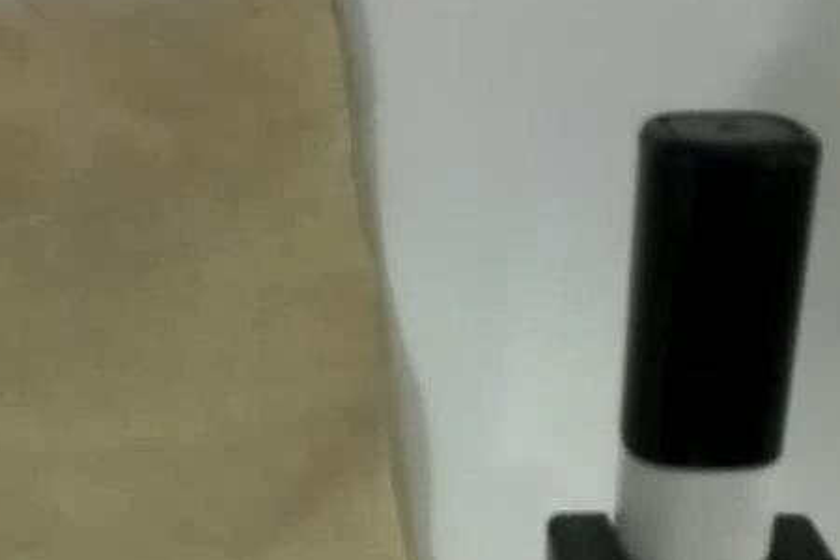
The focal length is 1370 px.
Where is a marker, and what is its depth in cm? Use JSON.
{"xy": [728, 159], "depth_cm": 13.9}
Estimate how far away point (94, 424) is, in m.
0.208
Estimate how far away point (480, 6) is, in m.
0.177
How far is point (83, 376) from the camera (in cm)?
20.4
